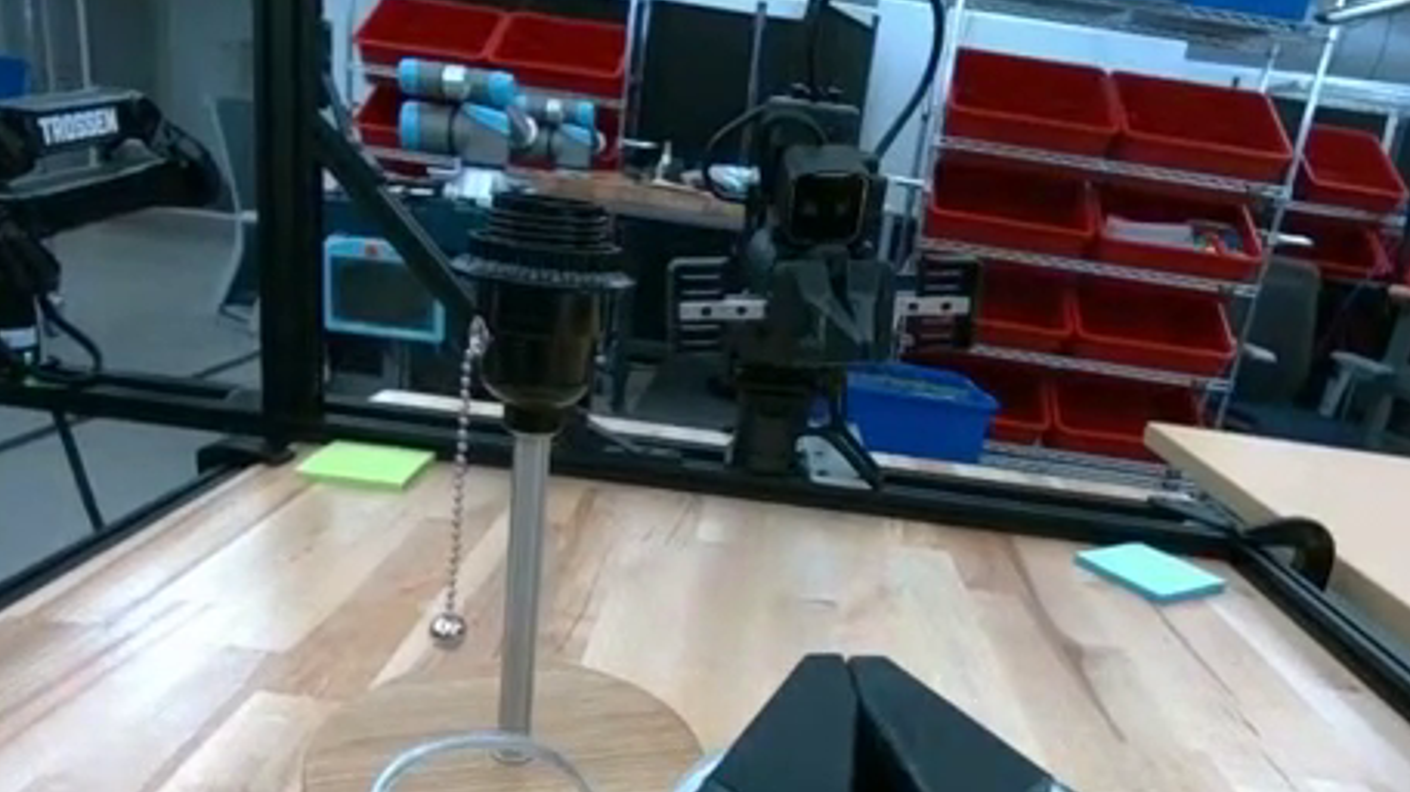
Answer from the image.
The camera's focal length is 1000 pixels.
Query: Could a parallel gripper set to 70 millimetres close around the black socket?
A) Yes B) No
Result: A
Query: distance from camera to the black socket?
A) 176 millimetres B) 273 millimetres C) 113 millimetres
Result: B
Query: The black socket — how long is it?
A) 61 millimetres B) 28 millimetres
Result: A
